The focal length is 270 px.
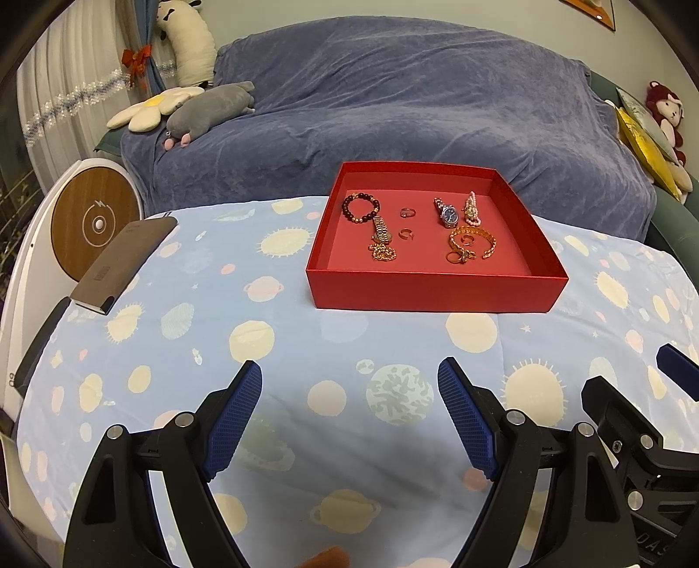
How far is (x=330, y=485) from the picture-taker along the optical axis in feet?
0.489

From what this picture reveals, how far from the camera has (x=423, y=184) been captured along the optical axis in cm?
38.1

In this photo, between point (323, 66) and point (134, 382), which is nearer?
point (134, 382)

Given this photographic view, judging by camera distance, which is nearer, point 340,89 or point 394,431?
point 394,431

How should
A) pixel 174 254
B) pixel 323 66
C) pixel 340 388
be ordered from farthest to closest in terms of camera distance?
pixel 323 66 > pixel 174 254 > pixel 340 388

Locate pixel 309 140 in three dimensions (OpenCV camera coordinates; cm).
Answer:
(-12.3, -45.8, 71.2)

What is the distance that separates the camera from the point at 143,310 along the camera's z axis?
0.867ft

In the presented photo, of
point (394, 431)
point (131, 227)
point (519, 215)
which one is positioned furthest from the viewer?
point (131, 227)

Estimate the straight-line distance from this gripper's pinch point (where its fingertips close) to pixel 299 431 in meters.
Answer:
0.089

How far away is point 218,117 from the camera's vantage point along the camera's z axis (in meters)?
0.838

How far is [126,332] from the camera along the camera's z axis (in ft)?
0.795

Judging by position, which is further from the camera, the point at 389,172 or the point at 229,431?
the point at 389,172

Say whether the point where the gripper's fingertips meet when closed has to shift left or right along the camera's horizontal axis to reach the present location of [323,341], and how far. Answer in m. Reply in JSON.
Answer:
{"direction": "left", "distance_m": 0.023}

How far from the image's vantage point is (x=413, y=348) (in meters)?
0.218

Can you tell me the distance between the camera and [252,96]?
1.001 meters

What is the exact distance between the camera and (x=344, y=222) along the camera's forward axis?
0.344 meters

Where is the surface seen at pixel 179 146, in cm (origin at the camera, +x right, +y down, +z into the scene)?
(-68.1, -58.5, 79.5)

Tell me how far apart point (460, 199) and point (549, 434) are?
0.377 m

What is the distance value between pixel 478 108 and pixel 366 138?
0.547m

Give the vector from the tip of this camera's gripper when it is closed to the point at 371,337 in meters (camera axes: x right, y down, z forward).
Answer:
(0.018, 0.002, 0.098)

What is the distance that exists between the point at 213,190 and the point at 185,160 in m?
0.180

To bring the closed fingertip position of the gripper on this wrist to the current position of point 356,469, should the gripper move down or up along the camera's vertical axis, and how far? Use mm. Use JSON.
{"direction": "down", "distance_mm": 85}

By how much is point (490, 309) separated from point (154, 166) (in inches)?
47.79

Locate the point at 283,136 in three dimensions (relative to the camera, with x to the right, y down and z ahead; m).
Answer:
(-0.211, -0.489, 0.723)

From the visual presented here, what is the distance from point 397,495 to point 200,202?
3.414ft

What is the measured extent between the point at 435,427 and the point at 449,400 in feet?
0.324

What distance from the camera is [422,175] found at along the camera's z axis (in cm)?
37.1
